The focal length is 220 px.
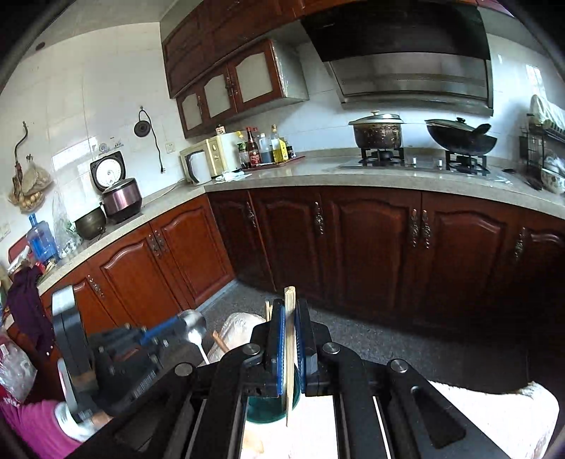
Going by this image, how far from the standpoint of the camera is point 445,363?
72.2cm

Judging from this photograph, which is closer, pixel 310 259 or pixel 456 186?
pixel 456 186

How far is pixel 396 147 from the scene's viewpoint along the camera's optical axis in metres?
0.756

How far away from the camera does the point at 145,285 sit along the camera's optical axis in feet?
3.426

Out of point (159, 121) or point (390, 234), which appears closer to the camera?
point (390, 234)

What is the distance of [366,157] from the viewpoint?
2.964ft

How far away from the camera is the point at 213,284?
4.781 feet

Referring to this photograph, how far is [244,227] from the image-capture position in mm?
1231

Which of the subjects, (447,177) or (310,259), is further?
(310,259)

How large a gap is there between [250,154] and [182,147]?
29.92 inches

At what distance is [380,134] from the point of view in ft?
2.363

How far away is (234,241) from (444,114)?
146.7 cm

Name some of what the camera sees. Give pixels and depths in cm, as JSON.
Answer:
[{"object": "spoon", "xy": [193, 323], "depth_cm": 23.3}, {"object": "grey floor", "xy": [388, 339], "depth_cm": 95.2}, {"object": "teal cup", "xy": [269, 410], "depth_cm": 27.3}, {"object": "wooden chopstick", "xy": [290, 318], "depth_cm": 11.3}]

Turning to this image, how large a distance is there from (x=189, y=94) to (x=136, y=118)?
46.7 centimetres

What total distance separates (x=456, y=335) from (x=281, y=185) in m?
1.098

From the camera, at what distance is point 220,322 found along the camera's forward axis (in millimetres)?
1315

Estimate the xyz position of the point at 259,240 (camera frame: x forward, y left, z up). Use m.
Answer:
(1.213, 0.143, 0.063)

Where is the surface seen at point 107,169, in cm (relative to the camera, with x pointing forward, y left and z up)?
(101.1, 117.7, 54.6)
